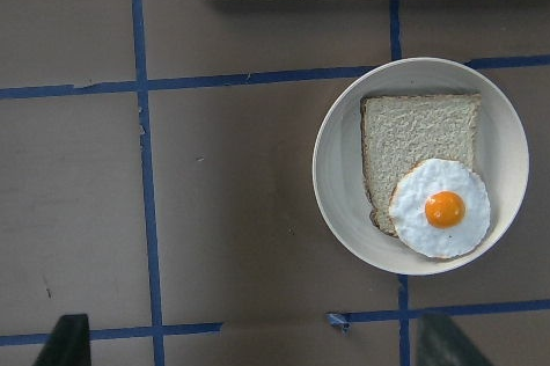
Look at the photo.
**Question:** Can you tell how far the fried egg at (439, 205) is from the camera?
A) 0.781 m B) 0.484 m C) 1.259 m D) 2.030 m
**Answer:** B

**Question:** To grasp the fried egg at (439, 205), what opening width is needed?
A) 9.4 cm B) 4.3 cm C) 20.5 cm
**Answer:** A

